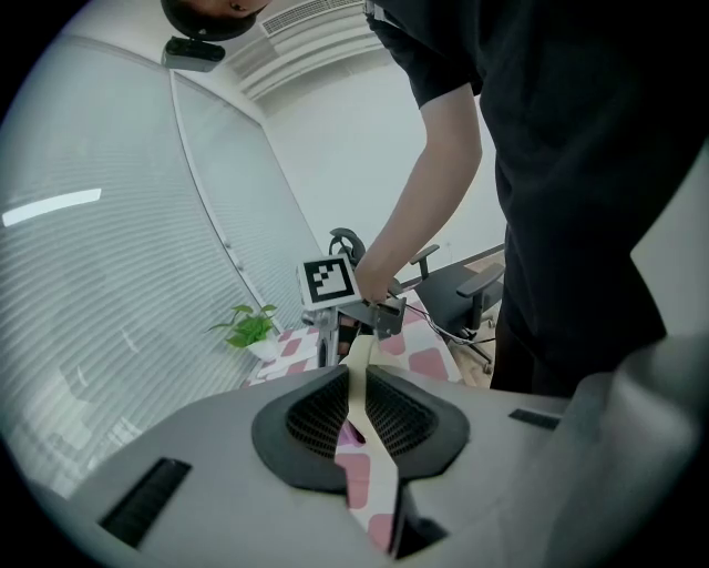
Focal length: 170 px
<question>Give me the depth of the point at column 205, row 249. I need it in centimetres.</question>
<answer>50.1 centimetres</answer>
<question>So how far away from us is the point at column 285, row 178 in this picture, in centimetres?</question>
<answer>135.9 centimetres</answer>
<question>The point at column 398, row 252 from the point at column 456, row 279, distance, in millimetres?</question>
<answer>943 millimetres</answer>
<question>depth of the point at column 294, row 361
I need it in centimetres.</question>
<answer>45.9 centimetres</answer>
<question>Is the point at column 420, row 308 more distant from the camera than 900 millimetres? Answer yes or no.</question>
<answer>No</answer>
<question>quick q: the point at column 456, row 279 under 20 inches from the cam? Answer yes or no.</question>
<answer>No</answer>
